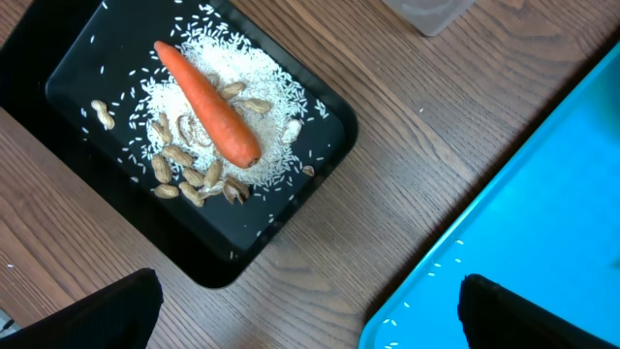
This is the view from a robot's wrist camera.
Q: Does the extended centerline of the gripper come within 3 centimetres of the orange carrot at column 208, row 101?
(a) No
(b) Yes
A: a
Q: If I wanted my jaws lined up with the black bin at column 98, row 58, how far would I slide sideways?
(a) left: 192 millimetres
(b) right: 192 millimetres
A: a
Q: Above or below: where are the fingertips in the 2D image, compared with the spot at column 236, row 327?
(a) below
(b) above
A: b
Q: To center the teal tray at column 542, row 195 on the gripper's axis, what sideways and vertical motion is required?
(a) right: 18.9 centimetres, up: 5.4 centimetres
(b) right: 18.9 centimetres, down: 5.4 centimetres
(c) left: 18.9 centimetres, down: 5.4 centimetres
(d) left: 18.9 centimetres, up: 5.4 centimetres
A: b
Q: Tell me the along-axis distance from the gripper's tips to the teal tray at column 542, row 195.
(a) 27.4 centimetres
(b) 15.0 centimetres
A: b
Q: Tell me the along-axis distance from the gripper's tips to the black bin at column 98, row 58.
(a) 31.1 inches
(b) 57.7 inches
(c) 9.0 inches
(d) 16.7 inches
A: c
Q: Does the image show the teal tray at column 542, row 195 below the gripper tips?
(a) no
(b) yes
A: a
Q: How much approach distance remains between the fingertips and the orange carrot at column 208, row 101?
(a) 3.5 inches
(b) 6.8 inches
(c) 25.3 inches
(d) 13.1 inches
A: b
